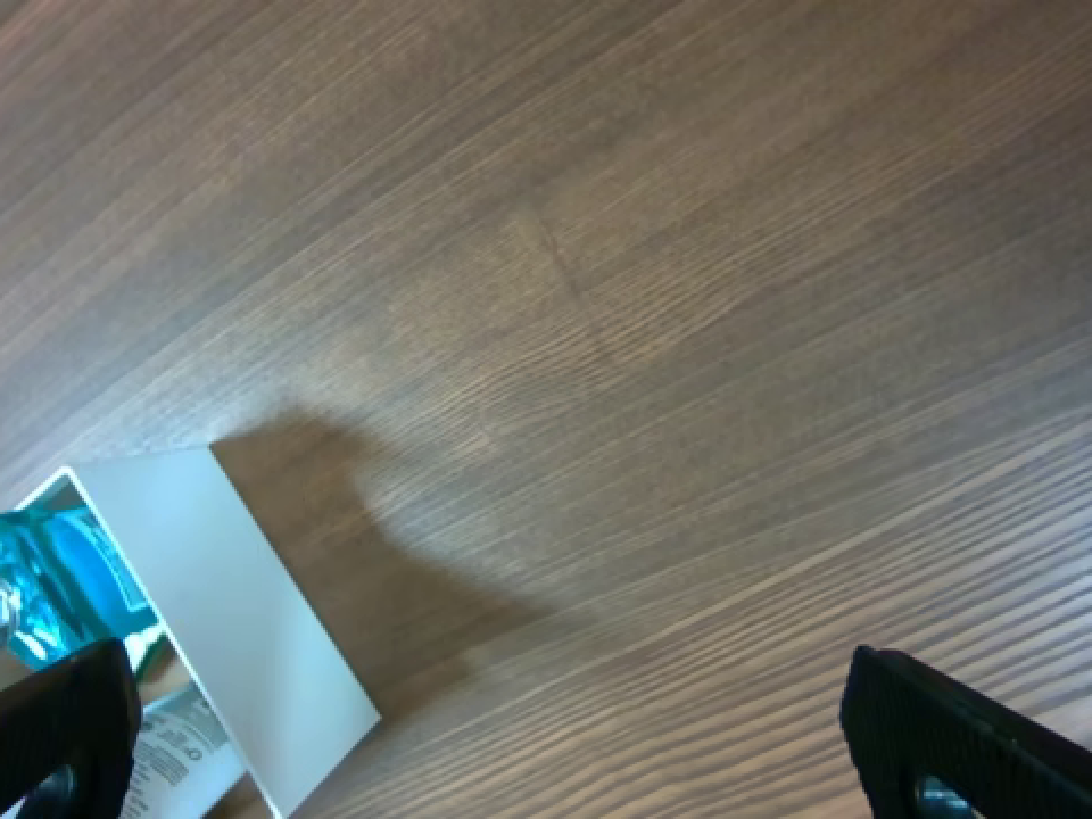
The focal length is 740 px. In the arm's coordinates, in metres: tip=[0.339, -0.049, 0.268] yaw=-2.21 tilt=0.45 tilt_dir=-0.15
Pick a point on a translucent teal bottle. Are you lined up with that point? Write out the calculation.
Translucent teal bottle: pixel (44, 594)
Where the gripper would land: (639, 460)
Gap right in the image ~ -0.235 m
Gap up in the image ~ -0.051 m
Image right, in the arm's axes = (cos(yaw), sin(yaw)) = (cos(-2.21), sin(-2.21)) = (-0.597, -0.803)
Image up, in the arm's axes = (-sin(yaw), cos(yaw)) = (0.803, -0.597)
Move = gap right * image right + gap up * image up = -0.235 * (-0.597, -0.803) + (-0.051) * (0.803, -0.597) = (0.099, 0.219) m
New position = tip + move = (0.339, -0.049) + (0.099, 0.219) = (0.438, 0.170) m
Distance to move = sqrt(0.099**2 + 0.219**2) = 0.240 m
Lined up (within 0.02 m)? 0.240 >= 0.02, so no
